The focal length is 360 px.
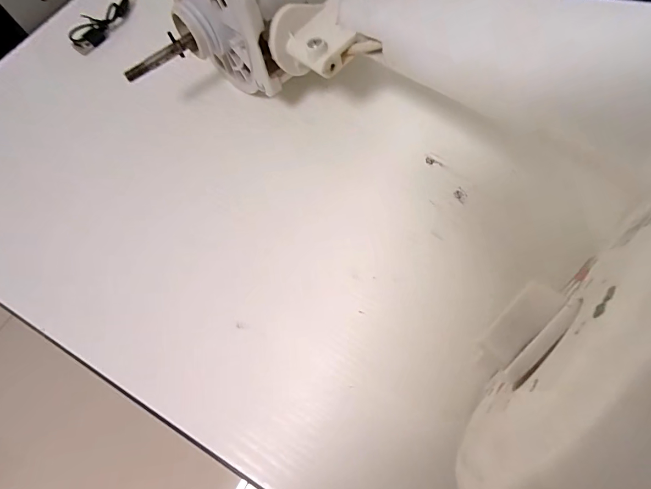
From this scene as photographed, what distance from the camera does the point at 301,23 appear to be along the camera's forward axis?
22.1 cm

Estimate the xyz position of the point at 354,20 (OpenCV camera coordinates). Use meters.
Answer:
(0.018, -0.131, 0.207)

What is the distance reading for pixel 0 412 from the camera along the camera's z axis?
0.97m

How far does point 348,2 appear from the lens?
20.8cm

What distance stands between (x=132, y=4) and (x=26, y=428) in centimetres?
113.6

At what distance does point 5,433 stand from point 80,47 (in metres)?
1.10

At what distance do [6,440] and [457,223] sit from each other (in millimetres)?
1257

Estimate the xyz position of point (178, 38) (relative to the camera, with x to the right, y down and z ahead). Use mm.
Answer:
(-101, -143, 247)

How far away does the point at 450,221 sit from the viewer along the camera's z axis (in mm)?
245

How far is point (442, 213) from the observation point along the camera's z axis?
24.8 centimetres

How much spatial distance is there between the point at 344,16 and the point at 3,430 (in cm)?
126.9

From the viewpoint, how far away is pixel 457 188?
25.1 cm

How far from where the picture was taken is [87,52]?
317 mm

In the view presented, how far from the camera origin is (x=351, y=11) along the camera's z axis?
207 millimetres

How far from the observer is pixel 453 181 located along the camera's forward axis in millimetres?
253

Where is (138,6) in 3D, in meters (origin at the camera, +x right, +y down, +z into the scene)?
(-0.175, -0.224, 0.337)
